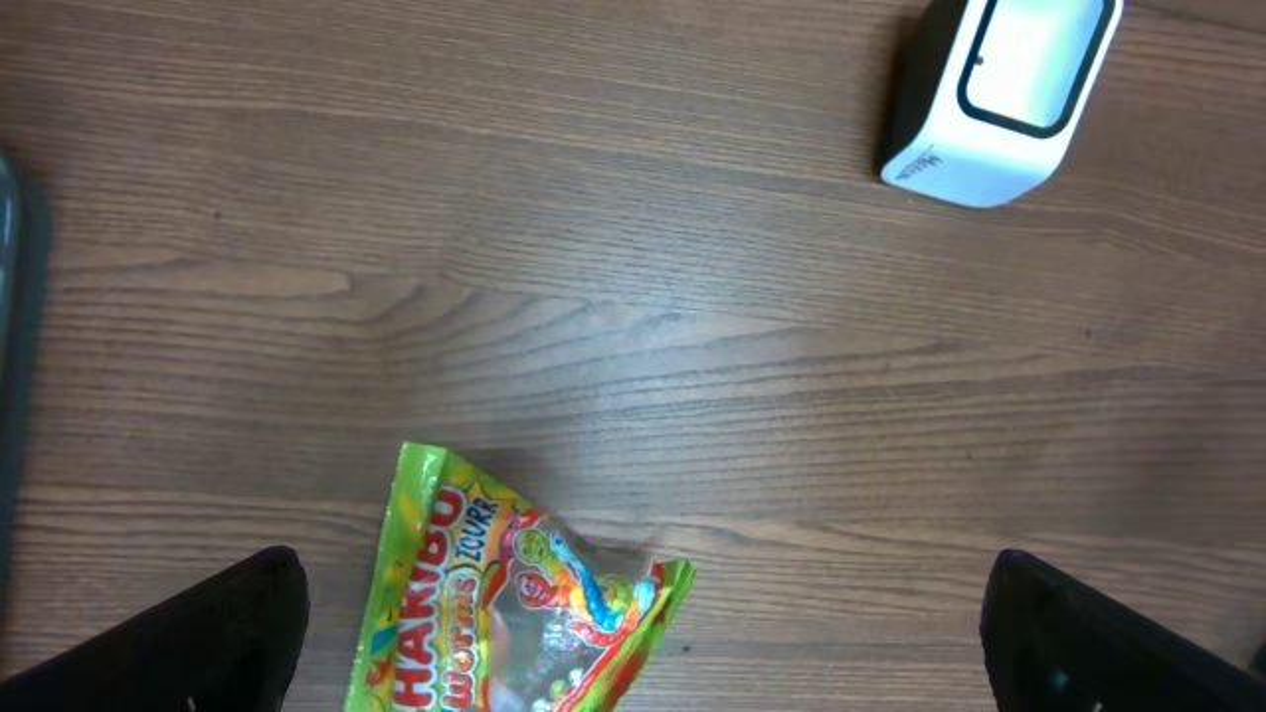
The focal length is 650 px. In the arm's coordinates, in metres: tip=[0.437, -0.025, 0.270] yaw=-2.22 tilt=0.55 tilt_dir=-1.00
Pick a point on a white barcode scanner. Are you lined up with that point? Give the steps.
White barcode scanner: at (1003, 58)
Going straight down, the gripper lands at: (534, 445)
Error right in the picture ≈ 0.242 m
Error up in the picture ≈ 0.212 m
Picture right, in the arm's axes = (cos(yaw), sin(yaw)) = (cos(-2.22), sin(-2.22)) = (-0.605, -0.797)
Picture up, in the arm's axes = (-sin(yaw), cos(yaw)) = (0.797, -0.605)
Move = error right × picture right + error up × picture up = 0.242 × (-0.605, -0.797) + 0.212 × (0.797, -0.605) = (0.023, -0.321) m
New position = tip + move = (0.437, -0.025) + (0.023, -0.321) = (0.460, -0.346) m
Distance to move = √(0.023² + (-0.321)²) = 0.322 m
Lined up (within 0.02 m)? 0.322 ≥ 0.02, so no
